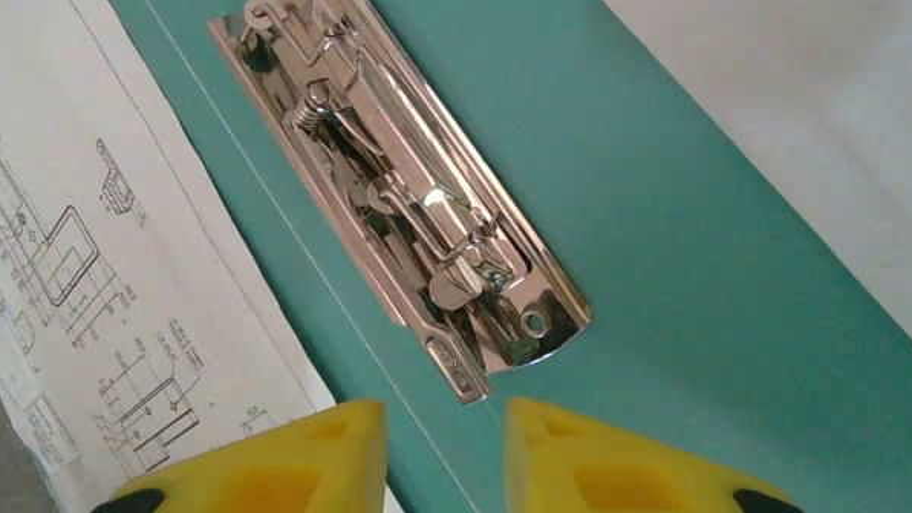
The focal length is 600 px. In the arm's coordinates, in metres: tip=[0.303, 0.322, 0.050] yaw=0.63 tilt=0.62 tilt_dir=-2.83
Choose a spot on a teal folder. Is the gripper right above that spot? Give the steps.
Teal folder: at (733, 343)
Going straight down, the gripper lands at: (522, 357)
Offset right in the image ~ 0.036 m
Offset up in the image ~ 0.012 m
Image right, in the arm's axes = (cos(yaw), sin(yaw)) = (cos(0.63), sin(0.63)) = (0.808, 0.589)
Image up, in the arm's axes = (-sin(yaw), cos(yaw)) = (-0.589, 0.808)
Move = offset right * image right + offset up * image up = 0.036 * (0.808, 0.589) + 0.012 * (-0.589, 0.808) = (0.022, 0.031) m
Target = tip + move = (0.303, 0.322) + (0.022, 0.031) = (0.325, 0.353) m
Length of the move = sqrt(0.022**2 + 0.031**2) = 0.038 m
Lined up (within 0.02 m)? 0.038 >= 0.02, so no
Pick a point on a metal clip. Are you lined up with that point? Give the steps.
Metal clip: at (447, 251)
Going straight down, the gripper lands at: (522, 357)
Offset right in the image ~ -0.017 m
Offset up in the image ~ 0.017 m
Image right, in the arm's axes = (cos(yaw), sin(yaw)) = (cos(0.63), sin(0.63)) = (0.808, 0.589)
Image up, in the arm's axes = (-sin(yaw), cos(yaw)) = (-0.589, 0.808)
Move = offset right * image right + offset up * image up = -0.017 * (0.808, 0.589) + 0.017 * (-0.589, 0.808) = (-0.024, 0.004) m
Target = tip + move = (0.303, 0.322) + (-0.024, 0.004) = (0.279, 0.326) m
Length of the move = sqrt((-0.024)**2 + 0.004**2) = 0.024 m
Lined up (within 0.02 m)? 0.024 >= 0.02, so no
